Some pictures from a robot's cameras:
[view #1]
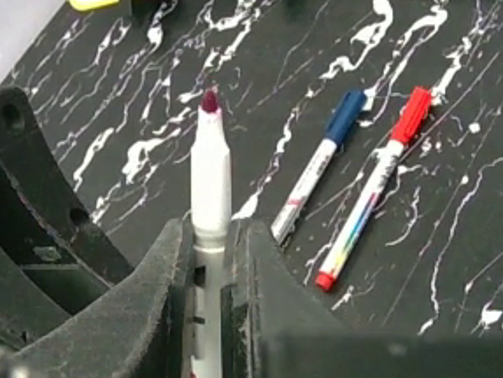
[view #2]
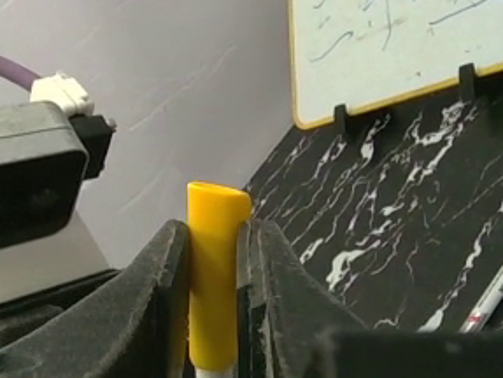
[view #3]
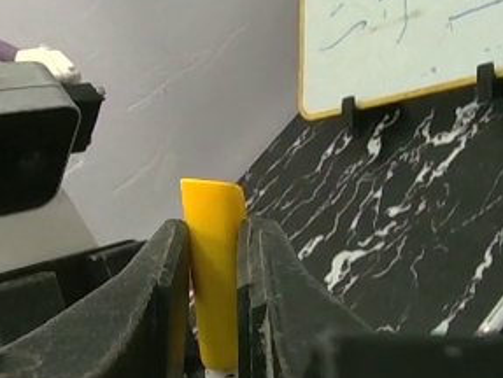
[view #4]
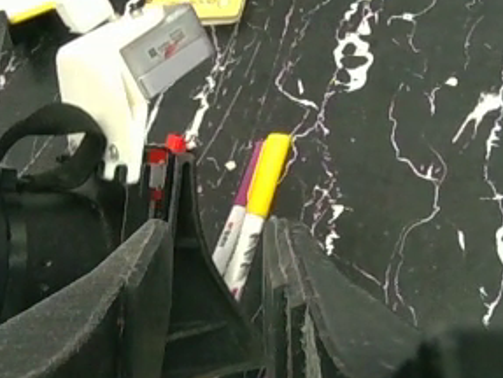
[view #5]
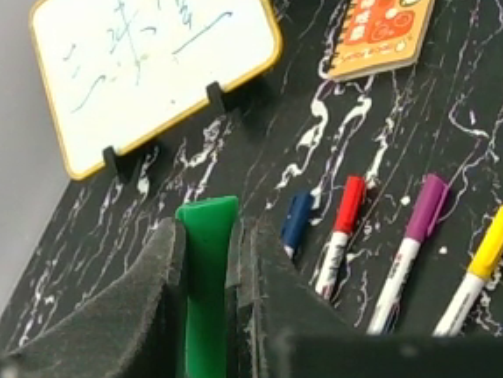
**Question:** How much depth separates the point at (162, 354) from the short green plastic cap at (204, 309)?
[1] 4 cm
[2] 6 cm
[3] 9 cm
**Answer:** [2]

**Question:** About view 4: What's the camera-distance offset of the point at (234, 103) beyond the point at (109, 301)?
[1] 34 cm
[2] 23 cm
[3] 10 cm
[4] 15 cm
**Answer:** [1]

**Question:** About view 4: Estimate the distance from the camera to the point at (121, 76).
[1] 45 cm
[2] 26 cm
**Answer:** [2]

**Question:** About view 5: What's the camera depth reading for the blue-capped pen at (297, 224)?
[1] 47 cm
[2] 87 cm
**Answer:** [1]

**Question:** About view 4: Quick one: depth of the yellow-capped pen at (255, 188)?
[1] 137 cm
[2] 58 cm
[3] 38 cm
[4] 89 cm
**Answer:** [3]

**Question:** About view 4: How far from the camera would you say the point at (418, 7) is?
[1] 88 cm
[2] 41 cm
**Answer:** [2]

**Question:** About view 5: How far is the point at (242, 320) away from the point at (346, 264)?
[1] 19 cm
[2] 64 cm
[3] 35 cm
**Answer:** [3]

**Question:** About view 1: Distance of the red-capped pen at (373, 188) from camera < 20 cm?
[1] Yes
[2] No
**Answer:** [2]

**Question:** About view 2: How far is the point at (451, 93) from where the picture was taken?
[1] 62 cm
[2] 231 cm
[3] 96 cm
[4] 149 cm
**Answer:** [1]

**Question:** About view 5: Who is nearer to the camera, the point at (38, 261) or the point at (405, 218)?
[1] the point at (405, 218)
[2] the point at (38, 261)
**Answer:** [1]

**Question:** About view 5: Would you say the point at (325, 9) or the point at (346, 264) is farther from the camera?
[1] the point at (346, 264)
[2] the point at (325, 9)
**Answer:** [2]

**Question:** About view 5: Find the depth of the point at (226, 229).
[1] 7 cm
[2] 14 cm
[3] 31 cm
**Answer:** [2]

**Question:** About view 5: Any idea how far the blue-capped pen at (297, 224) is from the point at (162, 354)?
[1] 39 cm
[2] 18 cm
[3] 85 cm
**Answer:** [1]

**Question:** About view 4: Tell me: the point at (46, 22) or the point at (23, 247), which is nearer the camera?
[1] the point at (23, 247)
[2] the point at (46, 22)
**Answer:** [1]

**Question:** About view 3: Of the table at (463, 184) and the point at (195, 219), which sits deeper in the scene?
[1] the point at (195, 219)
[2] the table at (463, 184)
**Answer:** [2]

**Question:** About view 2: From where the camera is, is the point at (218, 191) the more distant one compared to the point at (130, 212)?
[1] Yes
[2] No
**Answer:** [2]

